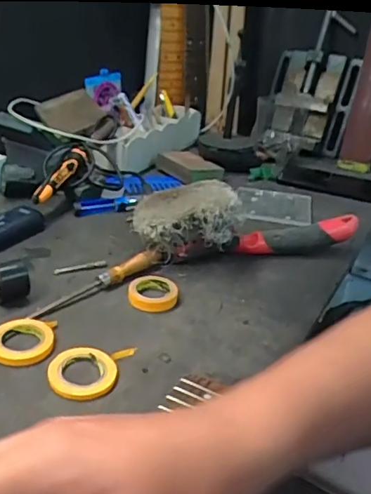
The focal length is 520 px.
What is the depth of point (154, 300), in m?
0.55
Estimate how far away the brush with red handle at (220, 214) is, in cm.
64.2
